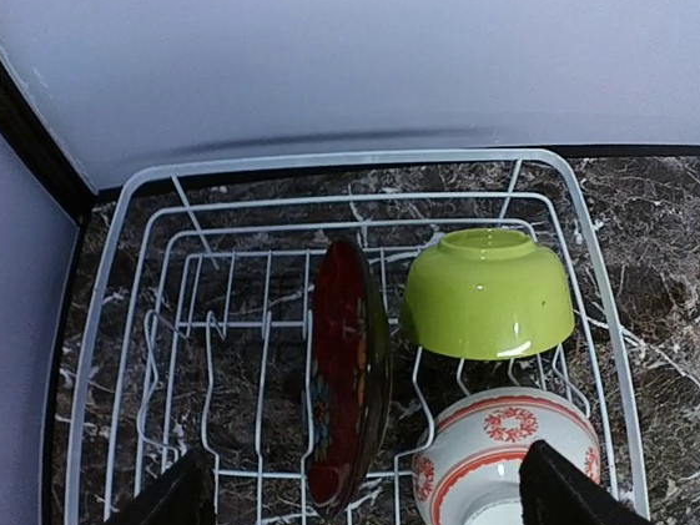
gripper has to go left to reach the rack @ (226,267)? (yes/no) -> Yes
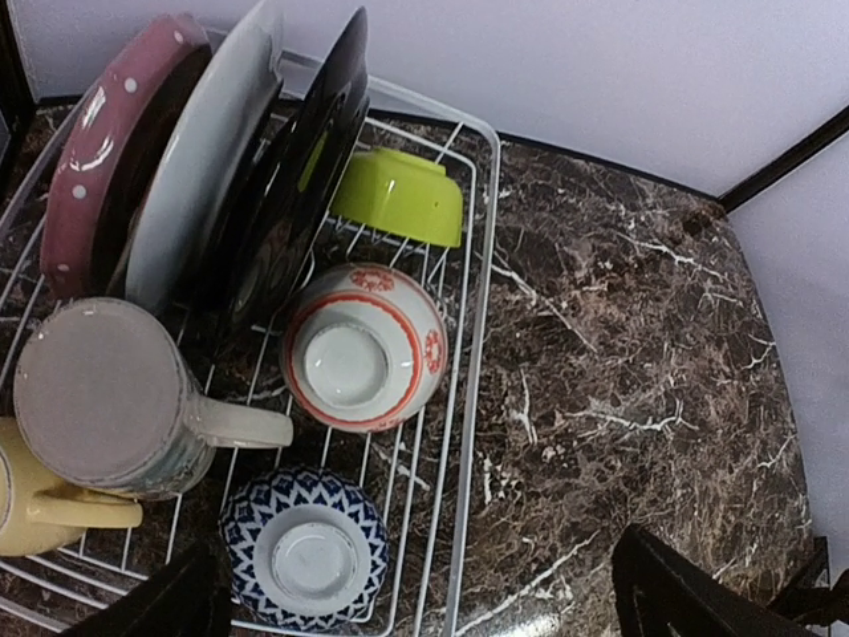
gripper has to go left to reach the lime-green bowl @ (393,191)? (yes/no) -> Yes
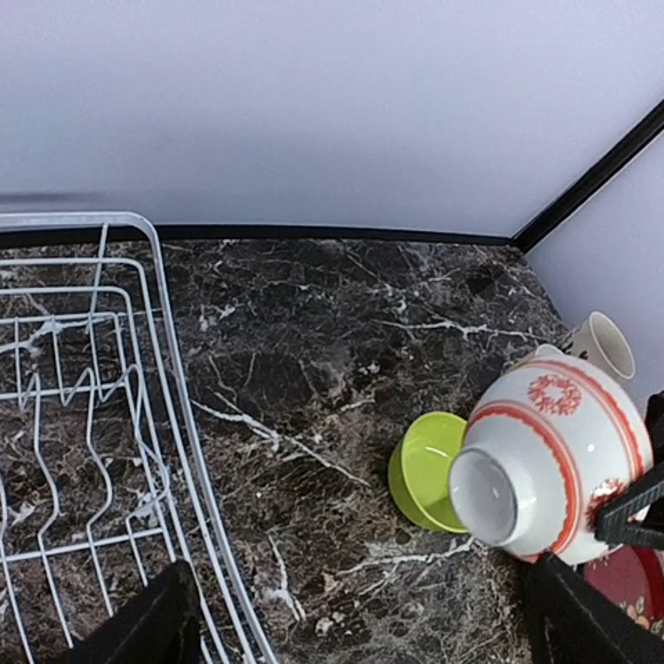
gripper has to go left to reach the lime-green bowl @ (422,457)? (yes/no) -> No
